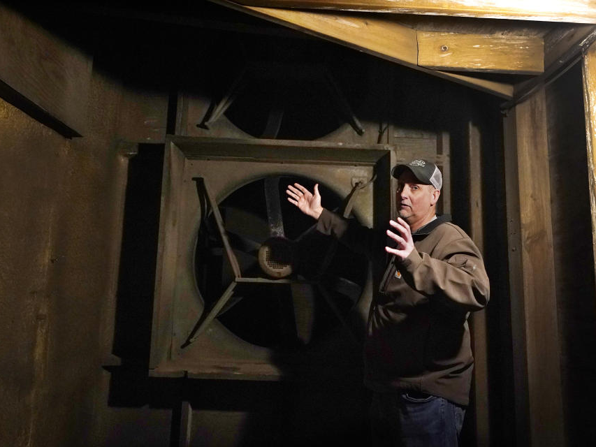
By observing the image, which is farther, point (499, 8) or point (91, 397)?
point (91, 397)

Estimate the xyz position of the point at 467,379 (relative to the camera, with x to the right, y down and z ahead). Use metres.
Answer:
(0.86, 0.80, 2.06)

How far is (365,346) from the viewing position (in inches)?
88.8

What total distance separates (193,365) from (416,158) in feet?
7.49

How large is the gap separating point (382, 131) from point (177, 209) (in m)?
1.69

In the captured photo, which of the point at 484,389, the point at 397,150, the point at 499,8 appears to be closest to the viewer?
the point at 499,8

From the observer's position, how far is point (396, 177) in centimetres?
258

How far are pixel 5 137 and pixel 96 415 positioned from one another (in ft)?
6.59

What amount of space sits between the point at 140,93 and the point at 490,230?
283 centimetres

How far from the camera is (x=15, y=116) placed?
2034 millimetres

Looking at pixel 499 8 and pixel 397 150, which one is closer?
pixel 499 8

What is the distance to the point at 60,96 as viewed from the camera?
7.59 feet

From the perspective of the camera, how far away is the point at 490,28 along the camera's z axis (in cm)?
233

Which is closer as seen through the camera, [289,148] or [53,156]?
[53,156]

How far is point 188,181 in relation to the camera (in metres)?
3.01

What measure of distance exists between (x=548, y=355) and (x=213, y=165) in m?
2.49

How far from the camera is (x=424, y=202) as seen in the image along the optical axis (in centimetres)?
232

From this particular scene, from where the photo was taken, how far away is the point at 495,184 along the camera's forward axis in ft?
9.05

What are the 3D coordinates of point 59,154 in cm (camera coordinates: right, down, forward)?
(-142, -41, 242)

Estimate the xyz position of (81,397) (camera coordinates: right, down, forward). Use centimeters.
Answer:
(-144, 116, 269)

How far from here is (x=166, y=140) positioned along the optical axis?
2777 millimetres

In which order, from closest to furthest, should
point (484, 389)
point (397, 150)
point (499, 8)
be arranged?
point (499, 8) → point (484, 389) → point (397, 150)

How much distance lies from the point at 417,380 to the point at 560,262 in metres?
1.13
